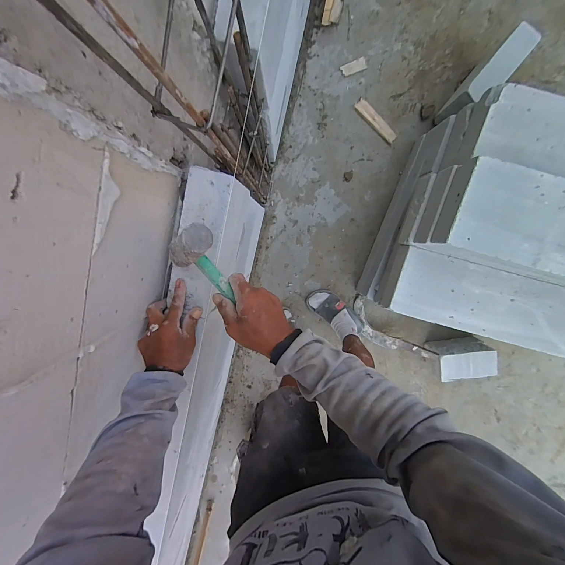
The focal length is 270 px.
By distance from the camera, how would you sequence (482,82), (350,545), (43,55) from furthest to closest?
(482,82), (350,545), (43,55)

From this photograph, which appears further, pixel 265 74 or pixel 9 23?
pixel 265 74

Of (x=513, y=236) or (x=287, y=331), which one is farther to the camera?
(x=513, y=236)

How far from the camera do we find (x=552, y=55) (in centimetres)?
96.2

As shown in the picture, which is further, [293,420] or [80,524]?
[293,420]

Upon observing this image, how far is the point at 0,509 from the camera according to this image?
0.254 meters

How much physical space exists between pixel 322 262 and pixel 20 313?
0.950m

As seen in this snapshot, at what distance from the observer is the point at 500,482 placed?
0.216 m

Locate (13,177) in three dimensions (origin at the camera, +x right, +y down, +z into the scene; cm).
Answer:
(-19.2, -7.5, 18.8)

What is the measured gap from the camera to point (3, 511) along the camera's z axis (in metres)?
0.258

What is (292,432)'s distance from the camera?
63.4 centimetres

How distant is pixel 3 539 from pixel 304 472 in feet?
1.305

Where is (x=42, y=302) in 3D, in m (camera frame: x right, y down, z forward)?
(-0.217, 0.018, 0.239)

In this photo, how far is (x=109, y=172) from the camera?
28.0cm

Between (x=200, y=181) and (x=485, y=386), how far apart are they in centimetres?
138.6

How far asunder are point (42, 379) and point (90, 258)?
0.127 meters

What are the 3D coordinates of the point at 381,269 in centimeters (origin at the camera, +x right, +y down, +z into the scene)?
(34.3, -4.7, 92.5)

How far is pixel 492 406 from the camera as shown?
1175 millimetres

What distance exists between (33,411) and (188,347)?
7.93 inches

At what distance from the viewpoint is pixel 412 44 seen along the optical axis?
3.133ft

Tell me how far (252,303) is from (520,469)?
30.0 centimetres

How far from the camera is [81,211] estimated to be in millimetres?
258

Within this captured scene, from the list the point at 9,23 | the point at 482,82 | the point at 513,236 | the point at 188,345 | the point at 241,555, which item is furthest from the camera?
the point at 482,82
